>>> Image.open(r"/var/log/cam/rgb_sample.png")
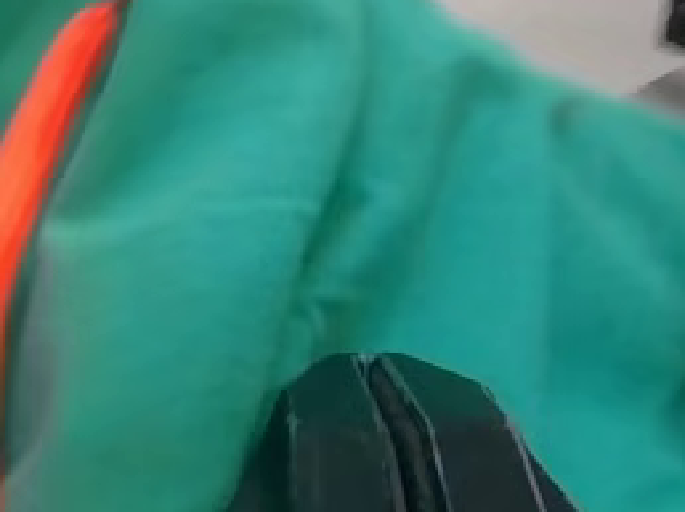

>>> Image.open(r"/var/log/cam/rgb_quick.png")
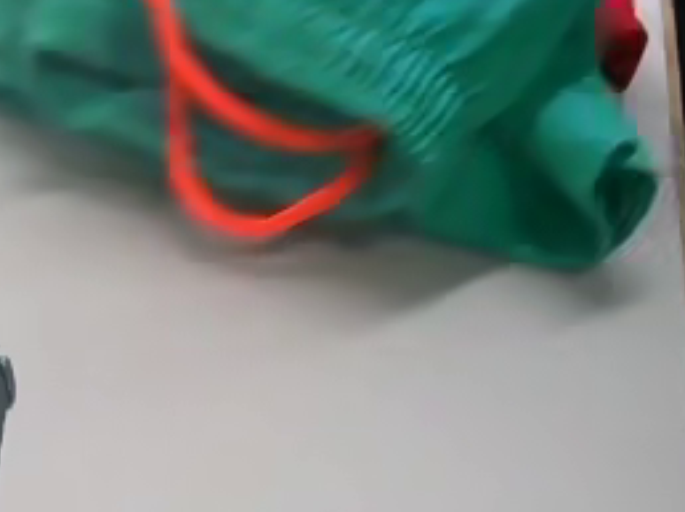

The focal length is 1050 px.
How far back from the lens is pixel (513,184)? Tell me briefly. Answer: In camera coordinates, pixel (513,184) has a depth of 30.8cm.
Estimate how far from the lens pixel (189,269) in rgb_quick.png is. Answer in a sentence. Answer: From where the picture was taken, pixel (189,269) in rgb_quick.png is about 26.9cm away.
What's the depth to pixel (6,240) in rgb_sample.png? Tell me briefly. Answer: The camera depth at pixel (6,240) in rgb_sample.png is 9.1cm.
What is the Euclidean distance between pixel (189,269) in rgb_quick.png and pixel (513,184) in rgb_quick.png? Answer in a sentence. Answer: Going straight from pixel (189,269) in rgb_quick.png to pixel (513,184) in rgb_quick.png covers 10.0cm.
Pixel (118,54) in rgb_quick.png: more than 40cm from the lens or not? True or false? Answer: false
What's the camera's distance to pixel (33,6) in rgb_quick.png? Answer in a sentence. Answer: Relative to the camera, pixel (33,6) in rgb_quick.png sits at a depth of 29.8cm.
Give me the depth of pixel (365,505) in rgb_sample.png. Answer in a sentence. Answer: The photo places pixel (365,505) in rgb_sample.png at a depth of 6.7cm.
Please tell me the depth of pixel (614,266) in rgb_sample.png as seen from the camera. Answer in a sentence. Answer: The z-distance from the camera to pixel (614,266) in rgb_sample.png is 12.0cm.
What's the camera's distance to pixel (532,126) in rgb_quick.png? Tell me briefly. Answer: From the lens, pixel (532,126) in rgb_quick.png is about 30.2cm away.
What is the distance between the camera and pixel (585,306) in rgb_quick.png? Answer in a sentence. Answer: The distance between the lens and pixel (585,306) in rgb_quick.png is 29.8cm.
